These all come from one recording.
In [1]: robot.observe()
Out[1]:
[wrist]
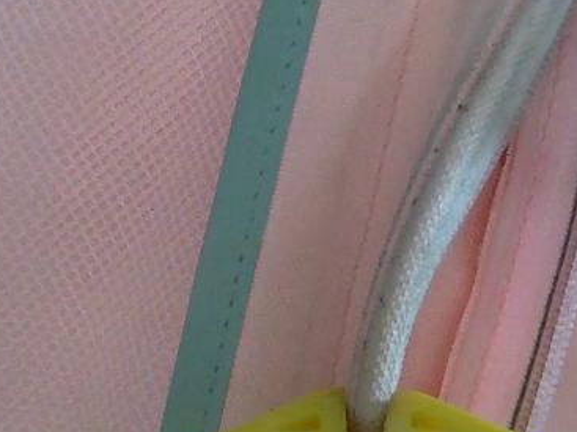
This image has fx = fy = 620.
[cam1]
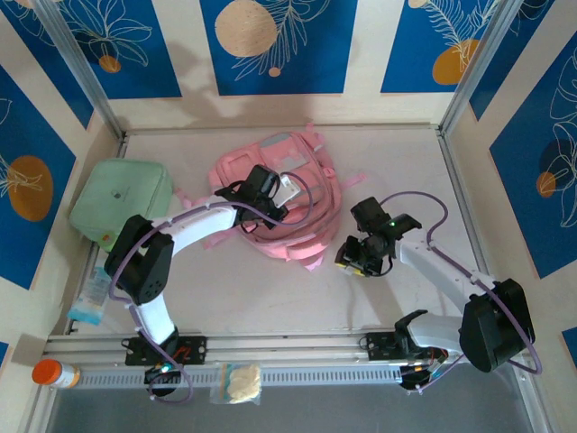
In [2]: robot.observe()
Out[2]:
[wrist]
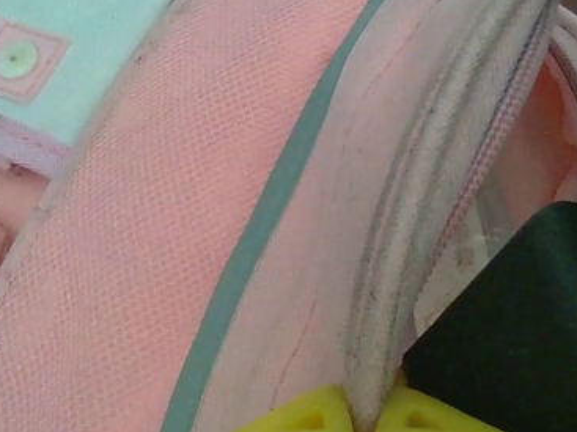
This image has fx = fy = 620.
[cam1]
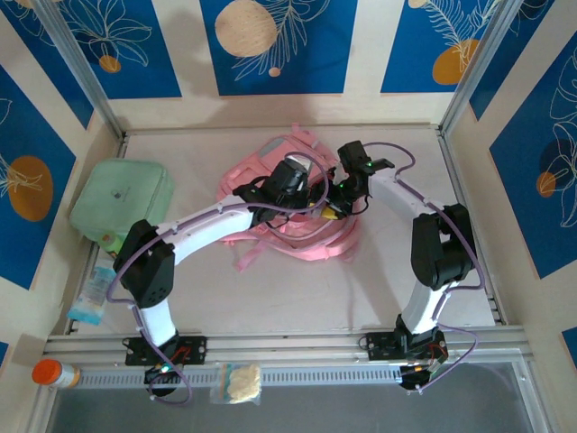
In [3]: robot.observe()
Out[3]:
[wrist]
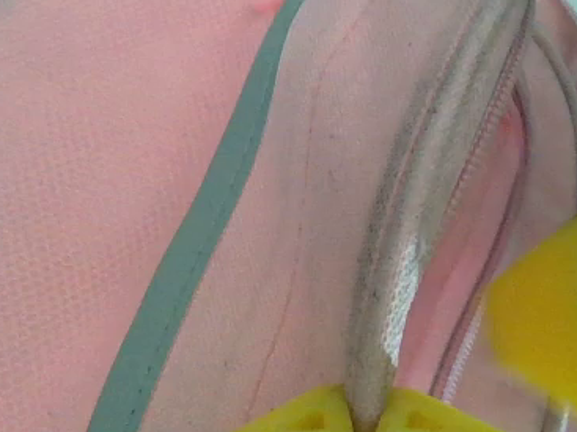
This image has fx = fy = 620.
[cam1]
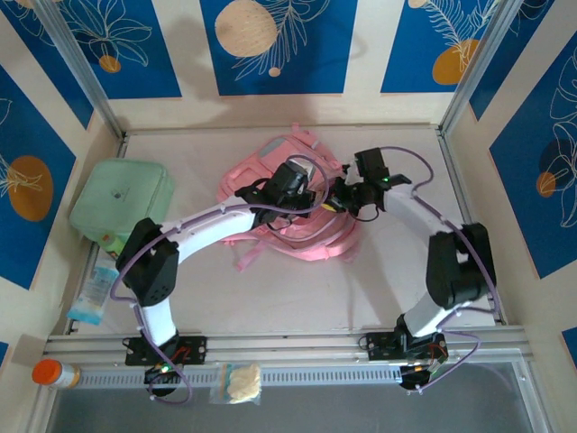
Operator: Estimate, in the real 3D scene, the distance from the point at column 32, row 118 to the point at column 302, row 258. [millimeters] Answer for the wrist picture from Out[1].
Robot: 60
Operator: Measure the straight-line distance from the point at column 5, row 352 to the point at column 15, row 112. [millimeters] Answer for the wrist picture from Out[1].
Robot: 46
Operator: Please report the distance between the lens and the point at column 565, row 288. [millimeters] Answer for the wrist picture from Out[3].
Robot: 90
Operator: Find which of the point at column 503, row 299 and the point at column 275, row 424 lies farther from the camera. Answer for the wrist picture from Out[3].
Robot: point at column 503, row 299
